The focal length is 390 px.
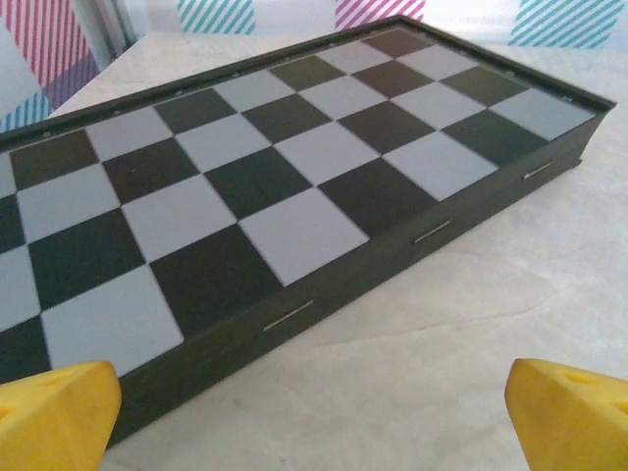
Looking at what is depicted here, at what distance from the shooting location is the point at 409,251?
18.0 centimetres

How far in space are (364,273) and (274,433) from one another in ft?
0.239

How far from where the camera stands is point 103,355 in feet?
0.415

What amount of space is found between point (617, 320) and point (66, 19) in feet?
1.703

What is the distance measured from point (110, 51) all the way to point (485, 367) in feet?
1.600

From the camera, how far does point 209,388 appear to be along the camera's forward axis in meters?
0.155

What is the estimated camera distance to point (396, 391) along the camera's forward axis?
155 millimetres

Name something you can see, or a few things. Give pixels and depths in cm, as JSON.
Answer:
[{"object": "chequerboard", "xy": [245, 167], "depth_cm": 19.0}]

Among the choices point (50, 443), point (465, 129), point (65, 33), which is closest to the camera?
point (50, 443)

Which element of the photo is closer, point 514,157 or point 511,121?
point 514,157

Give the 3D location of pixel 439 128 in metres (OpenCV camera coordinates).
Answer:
(0.071, -0.059, 0.208)

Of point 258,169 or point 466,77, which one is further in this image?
point 466,77

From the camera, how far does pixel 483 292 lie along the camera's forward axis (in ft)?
0.604

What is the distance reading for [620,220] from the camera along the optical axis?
21.2cm

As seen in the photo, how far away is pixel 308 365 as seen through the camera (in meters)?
0.163

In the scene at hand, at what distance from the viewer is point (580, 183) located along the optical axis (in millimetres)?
233

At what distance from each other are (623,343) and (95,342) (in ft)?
0.693

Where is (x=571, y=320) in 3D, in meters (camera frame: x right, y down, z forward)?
(0.119, 0.038, 0.173)
